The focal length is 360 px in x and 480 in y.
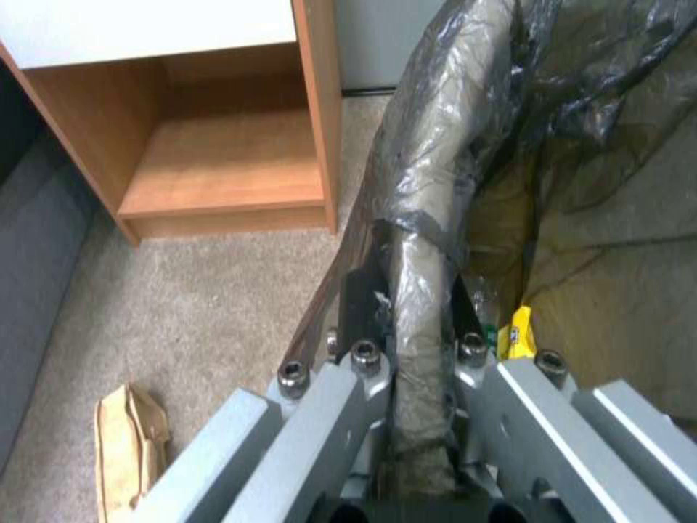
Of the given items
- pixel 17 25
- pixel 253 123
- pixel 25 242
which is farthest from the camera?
pixel 253 123

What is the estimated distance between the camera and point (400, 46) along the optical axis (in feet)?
2.442

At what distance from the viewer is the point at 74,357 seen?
1.883 ft

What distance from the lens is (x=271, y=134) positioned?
682mm

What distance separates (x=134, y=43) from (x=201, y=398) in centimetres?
36.6

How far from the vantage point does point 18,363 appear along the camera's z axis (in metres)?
0.525

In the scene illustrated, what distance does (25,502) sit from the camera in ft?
1.563

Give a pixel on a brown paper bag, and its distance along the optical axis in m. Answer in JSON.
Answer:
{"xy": [130, 444], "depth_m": 0.456}

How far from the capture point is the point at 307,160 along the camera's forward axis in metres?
0.638

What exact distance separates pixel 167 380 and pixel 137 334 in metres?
0.095

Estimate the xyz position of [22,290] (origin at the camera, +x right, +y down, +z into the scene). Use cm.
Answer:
(-49.8, 2.7, 53.8)

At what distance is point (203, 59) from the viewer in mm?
763

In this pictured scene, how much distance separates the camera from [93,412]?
528mm

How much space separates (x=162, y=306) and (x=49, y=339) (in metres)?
0.186

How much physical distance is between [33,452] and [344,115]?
0.698 metres

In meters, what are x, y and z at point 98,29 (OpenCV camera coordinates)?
(-0.297, -0.212, 0.419)

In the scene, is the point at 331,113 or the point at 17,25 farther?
the point at 331,113
